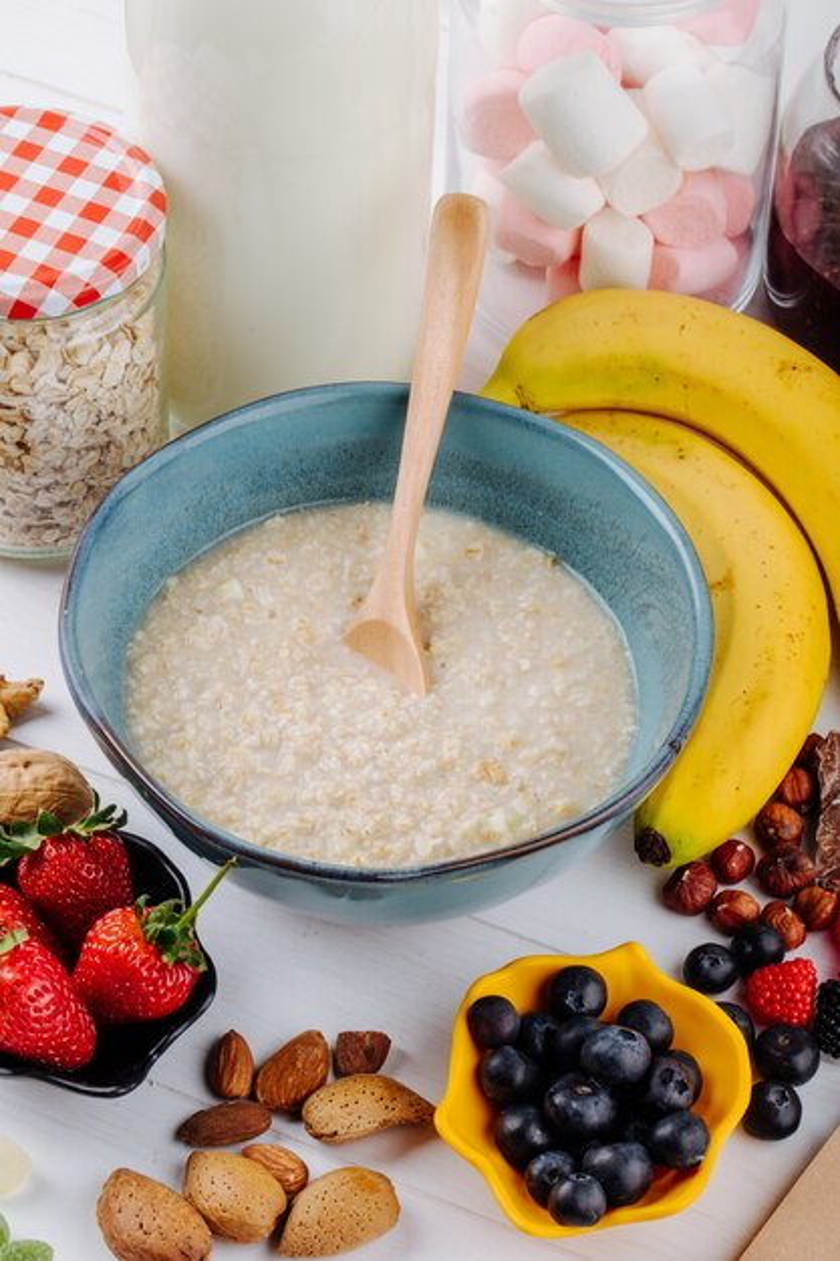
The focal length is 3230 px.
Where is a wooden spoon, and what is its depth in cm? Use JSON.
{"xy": [422, 440], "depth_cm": 82.1}
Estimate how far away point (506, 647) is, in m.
0.819
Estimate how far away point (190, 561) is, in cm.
84.1
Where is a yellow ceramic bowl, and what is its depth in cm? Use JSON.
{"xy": [621, 986], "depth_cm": 77.8}
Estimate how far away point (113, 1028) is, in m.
0.758
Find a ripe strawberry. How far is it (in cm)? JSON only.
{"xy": [142, 959], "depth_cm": 74.0}
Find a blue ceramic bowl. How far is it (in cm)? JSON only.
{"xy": [363, 468], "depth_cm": 85.5}
